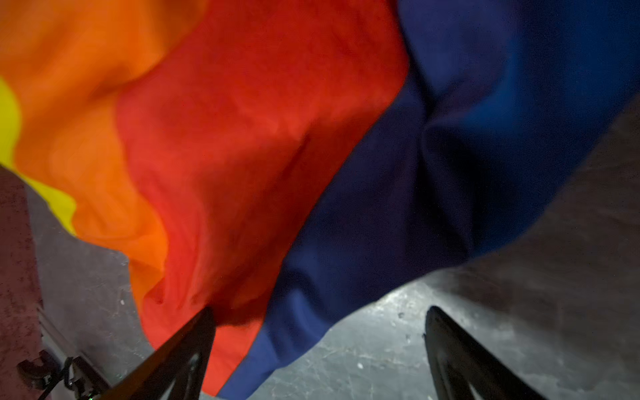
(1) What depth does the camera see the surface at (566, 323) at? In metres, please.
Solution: Around 0.090m.
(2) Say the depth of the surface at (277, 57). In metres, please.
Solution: Around 0.079m.
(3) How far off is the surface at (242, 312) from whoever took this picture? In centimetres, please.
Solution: Around 10.7cm.
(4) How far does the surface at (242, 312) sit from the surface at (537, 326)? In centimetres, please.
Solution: Around 12.9cm.
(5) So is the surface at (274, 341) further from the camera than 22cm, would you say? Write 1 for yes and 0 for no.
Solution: 0
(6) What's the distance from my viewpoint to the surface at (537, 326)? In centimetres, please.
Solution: Around 9.5cm.
